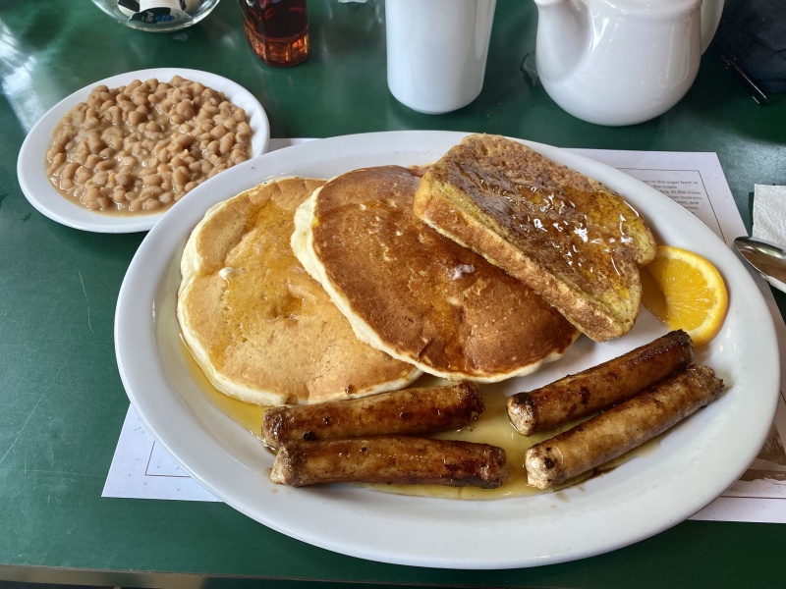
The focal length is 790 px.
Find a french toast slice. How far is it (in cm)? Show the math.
Position in the image: (541, 229)
Edge pixels: (439, 160), (640, 294)
Size in the image = sqrt((640 - 439)^2 + (294 - 160)^2) = 242 px
True size ≈ 12.0 cm
Depth = focal length * true size / size in the image = 790 * 12.0 / 242 = 39.2 cm
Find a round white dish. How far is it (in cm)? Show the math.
Position in the image: (439, 519)
Edge pixels: (120, 357), (763, 436)
Size in the image = sqrt((763 - 120)^2 + (436 - 357)^2) = 648 px
True size ≈ 27.8 cm
Depth = focal length * true size / size in the image = 790 * 27.8 / 648 = 33.9 cm
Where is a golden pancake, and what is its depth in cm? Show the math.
Position in the image: (420, 284)
Edge pixels: (304, 203), (539, 364)
Size in the image = sqrt((539 - 304)^2 + (364 - 203)^2) = 285 px
True size ≈ 13.5 cm
Depth = focal length * true size / size in the image = 790 * 13.5 / 285 = 37.4 cm
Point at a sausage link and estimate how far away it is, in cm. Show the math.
Position in the image: (390, 461)
Edge pixels: (276, 461), (506, 463)
Size in the image = sqrt((506 - 276)^2 + (463 - 461)^2) = 230 px
True size ≈ 9.4 cm
Depth = focal length * true size / size in the image = 790 * 9.4 / 230 = 32.3 cm
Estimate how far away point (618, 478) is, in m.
0.339
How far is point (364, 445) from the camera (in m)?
0.326
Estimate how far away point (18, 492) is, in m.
0.350
